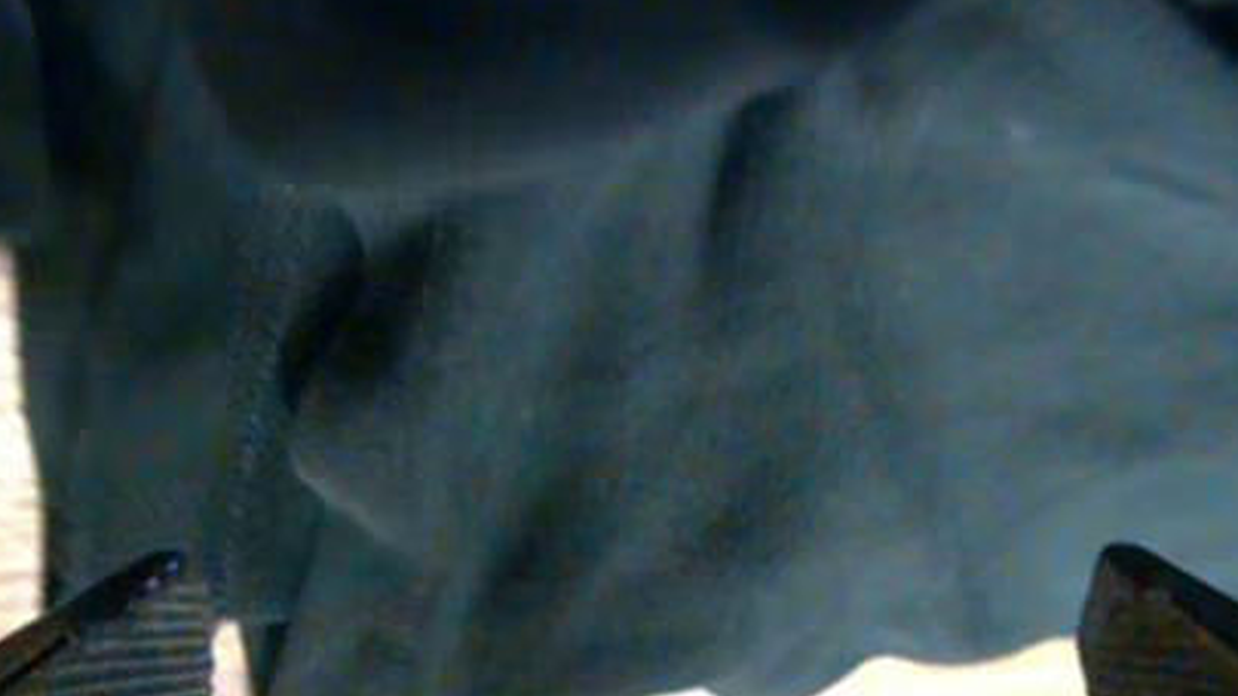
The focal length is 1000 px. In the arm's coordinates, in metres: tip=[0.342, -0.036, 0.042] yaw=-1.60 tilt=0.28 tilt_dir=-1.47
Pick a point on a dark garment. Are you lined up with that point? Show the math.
Dark garment: at (764, 228)
Spot straight below the gripper: (531, 370)
Offset right in the image ≈ 0.031 m
Offset up in the image ≈ 0.018 m
Image right, in the arm's axes = (cos(yaw), sin(yaw)) = (cos(-1.60), sin(-1.60)) = (-0.029, -1.000)
Image up, in the arm's axes = (-sin(yaw), cos(yaw)) = (1.000, -0.029)
Move = offset right · image right + offset up · image up = 0.031 · (-0.029, -1.000) + 0.018 · (1.000, -0.029) = (0.017, -0.032) m
Goal = tip + move = (0.342, -0.036) + (0.017, -0.032) = (0.359, -0.068) m
Distance to move = √(0.017² + (-0.032)²) = 0.036 m
Lined up (within 0.02 m)? 0.036 ≥ 0.02, so no
